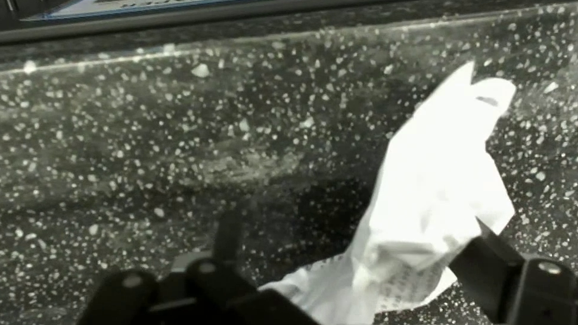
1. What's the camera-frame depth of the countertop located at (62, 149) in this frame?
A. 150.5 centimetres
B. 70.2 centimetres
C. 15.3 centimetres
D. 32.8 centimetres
C. 15.3 centimetres
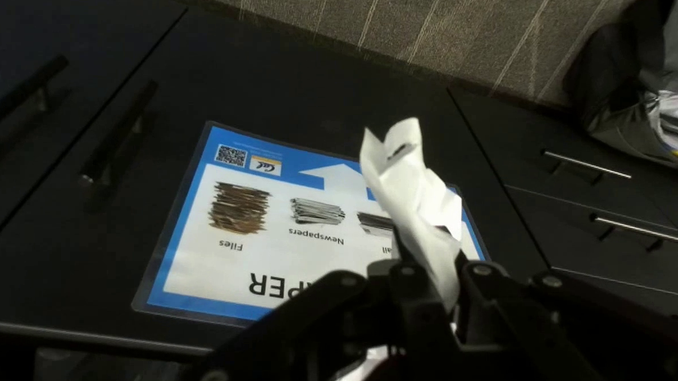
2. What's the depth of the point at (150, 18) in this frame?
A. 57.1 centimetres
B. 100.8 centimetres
A. 57.1 centimetres
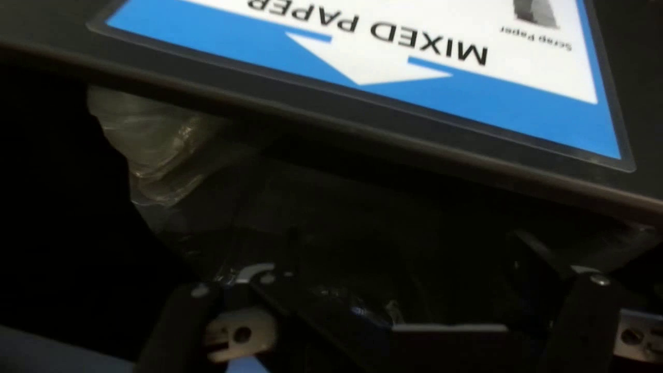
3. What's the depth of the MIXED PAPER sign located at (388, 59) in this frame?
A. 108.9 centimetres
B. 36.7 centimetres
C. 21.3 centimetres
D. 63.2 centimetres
C. 21.3 centimetres
